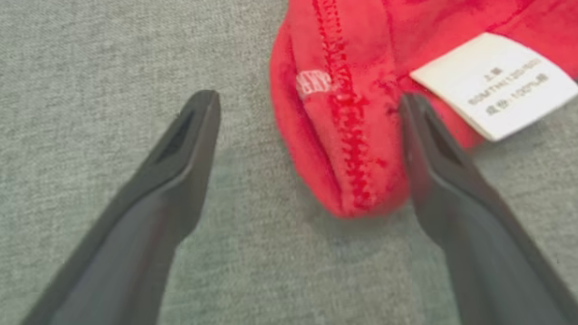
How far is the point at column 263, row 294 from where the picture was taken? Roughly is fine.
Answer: 11cm
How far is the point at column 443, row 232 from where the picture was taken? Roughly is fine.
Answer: 8cm
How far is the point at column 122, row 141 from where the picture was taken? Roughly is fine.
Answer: 13cm
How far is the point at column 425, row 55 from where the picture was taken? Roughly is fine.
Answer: 12cm
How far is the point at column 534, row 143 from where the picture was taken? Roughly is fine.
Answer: 11cm
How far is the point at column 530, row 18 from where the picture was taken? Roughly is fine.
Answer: 12cm
